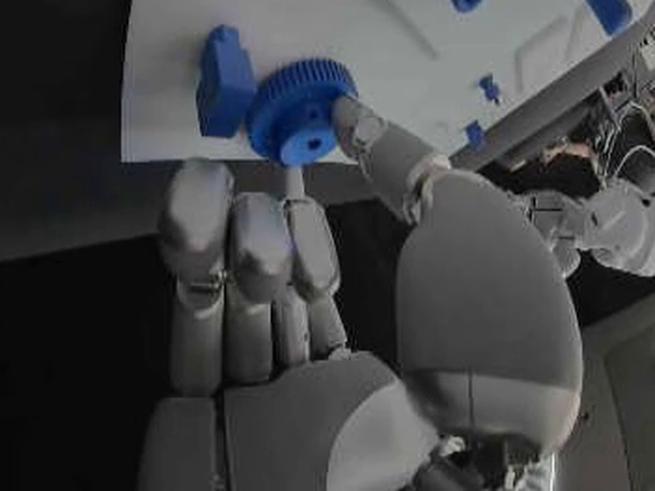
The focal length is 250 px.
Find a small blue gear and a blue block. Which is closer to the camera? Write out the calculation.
Small blue gear: pixel (292, 116), depth ≈ 11.0 cm
Blue block: pixel (226, 90), depth ≈ 6.3 cm
Depths: 6.3 < 11.0
Closer to the camera: blue block
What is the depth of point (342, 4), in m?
0.08
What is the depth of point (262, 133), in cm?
11.6
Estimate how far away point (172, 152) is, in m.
0.11
